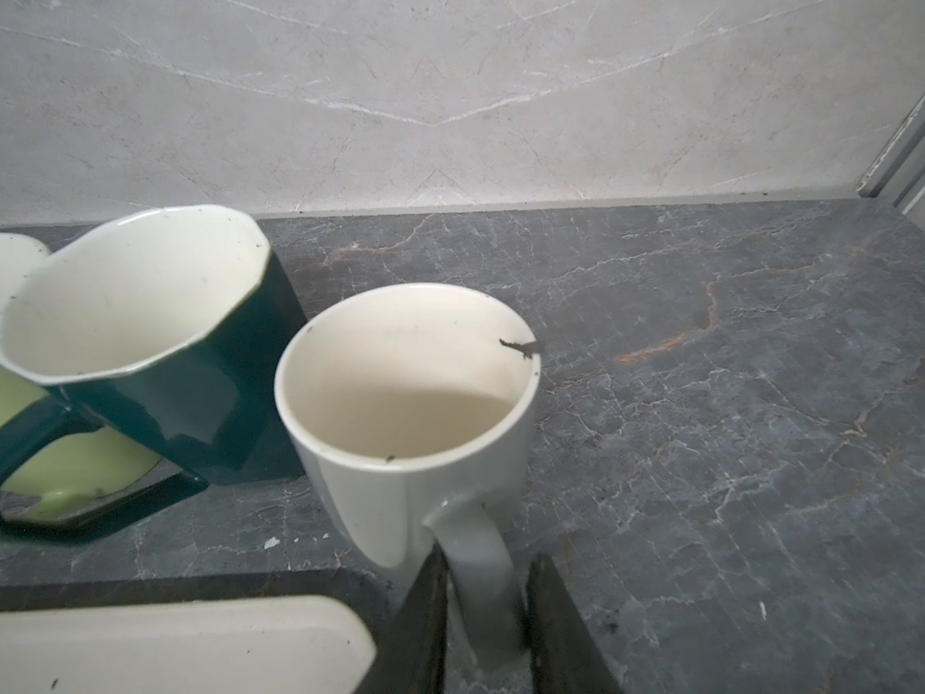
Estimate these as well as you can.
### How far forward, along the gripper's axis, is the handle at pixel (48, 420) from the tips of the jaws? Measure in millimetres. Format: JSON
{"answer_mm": 34}

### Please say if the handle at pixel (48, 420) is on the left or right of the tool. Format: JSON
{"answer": "left"}

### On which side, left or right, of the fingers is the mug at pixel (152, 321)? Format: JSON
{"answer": "left"}

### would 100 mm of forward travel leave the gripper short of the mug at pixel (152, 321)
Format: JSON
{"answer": false}

